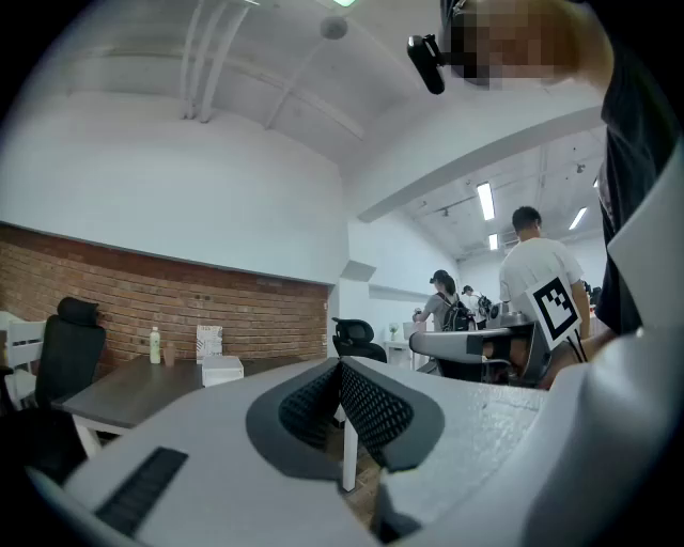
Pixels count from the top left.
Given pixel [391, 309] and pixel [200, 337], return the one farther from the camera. Pixel [391, 309].
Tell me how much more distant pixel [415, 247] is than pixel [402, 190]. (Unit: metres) 1.79 m.
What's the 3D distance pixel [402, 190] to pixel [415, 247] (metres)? 2.03 m.
